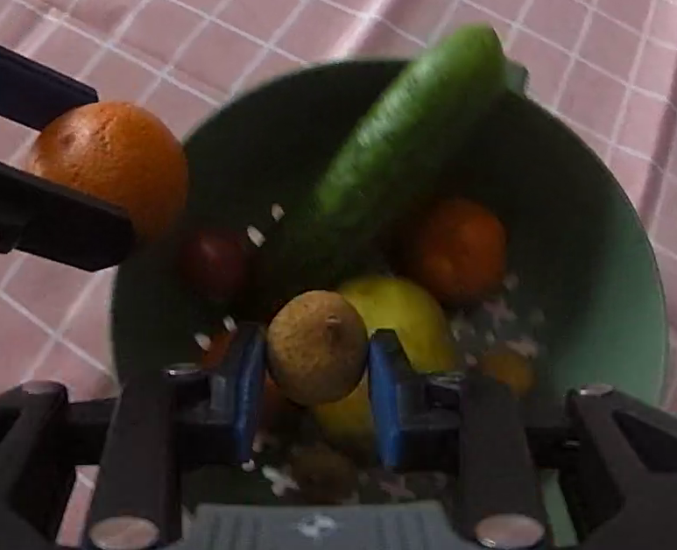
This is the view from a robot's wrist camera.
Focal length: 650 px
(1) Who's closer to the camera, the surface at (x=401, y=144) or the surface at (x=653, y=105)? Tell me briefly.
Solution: The surface at (x=401, y=144).
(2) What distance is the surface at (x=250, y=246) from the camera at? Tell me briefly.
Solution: 26.8 centimeters or so.
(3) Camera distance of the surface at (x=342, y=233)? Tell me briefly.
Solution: About 24.1 centimeters from the camera.
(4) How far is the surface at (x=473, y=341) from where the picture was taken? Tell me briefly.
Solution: Looks like 29.1 centimeters.
